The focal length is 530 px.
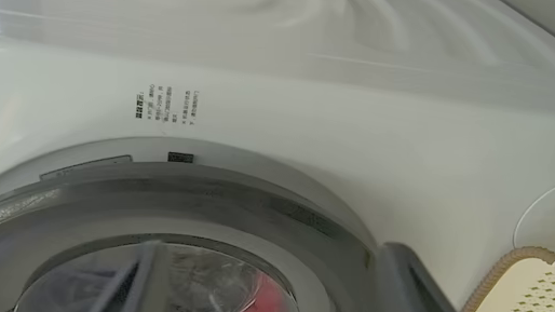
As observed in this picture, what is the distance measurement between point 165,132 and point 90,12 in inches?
4.58

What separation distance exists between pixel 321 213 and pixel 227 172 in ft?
0.268

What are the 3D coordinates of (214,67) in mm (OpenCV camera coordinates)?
(-47, -65, 387)

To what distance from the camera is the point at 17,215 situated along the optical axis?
38.5 cm

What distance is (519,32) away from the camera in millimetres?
645

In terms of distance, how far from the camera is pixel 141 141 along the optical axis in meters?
0.416

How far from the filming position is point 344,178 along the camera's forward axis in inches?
17.80

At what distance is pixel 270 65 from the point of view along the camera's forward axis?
1.339 ft

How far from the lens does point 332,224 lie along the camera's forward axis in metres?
0.422

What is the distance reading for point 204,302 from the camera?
0.620 meters

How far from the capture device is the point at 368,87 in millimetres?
412

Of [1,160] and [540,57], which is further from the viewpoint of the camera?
[540,57]

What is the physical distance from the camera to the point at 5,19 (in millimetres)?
376

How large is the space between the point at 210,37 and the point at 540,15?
48.5 cm

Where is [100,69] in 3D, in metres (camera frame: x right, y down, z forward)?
(-0.127, -0.062, 0.373)

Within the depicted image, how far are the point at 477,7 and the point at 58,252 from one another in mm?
608

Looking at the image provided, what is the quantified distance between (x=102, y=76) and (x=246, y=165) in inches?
5.16

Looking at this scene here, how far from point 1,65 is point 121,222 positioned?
0.144 m

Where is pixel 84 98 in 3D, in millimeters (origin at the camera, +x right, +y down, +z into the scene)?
(-143, -42, 383)
